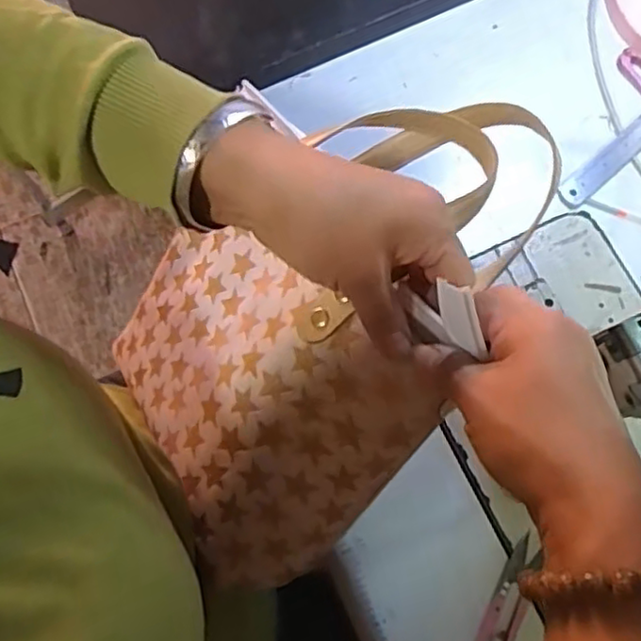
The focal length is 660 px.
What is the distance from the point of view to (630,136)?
20.21 inches

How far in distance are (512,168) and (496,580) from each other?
0.983 ft

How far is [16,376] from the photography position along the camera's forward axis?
10.98 inches

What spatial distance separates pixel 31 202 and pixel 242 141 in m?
1.253

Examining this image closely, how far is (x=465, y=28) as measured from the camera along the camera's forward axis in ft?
1.804

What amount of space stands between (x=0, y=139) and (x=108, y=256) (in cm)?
110.6

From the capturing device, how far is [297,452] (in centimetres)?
34.7

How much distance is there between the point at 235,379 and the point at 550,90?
363mm

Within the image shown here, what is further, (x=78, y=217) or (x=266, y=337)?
(x=78, y=217)

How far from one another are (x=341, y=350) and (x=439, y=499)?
18.5 centimetres

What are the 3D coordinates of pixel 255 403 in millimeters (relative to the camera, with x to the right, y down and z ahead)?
(-34, 44, 354)

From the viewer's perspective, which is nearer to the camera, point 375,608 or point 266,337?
point 266,337

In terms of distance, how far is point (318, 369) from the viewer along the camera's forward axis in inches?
13.03

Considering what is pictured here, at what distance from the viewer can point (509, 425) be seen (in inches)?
9.16

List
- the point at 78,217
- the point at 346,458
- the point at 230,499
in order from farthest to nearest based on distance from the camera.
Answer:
the point at 78,217 → the point at 230,499 → the point at 346,458

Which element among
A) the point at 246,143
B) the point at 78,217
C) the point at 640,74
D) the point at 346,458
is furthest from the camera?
the point at 78,217

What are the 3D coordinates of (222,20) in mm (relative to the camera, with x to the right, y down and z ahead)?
(-80, -247, 538)

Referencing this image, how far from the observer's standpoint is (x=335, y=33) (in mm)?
523

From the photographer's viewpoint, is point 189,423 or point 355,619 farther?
point 355,619

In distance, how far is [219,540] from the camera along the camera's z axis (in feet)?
1.244

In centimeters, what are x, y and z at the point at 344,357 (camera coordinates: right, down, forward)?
(1.2, 1.8, 32.2)

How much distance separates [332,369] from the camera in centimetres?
32.7
